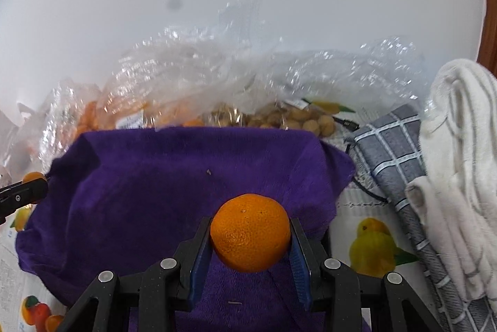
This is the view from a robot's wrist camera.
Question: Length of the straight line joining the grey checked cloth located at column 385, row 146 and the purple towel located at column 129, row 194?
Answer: 283 mm

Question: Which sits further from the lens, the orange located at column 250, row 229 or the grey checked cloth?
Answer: the grey checked cloth

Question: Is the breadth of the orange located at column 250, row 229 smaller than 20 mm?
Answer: no

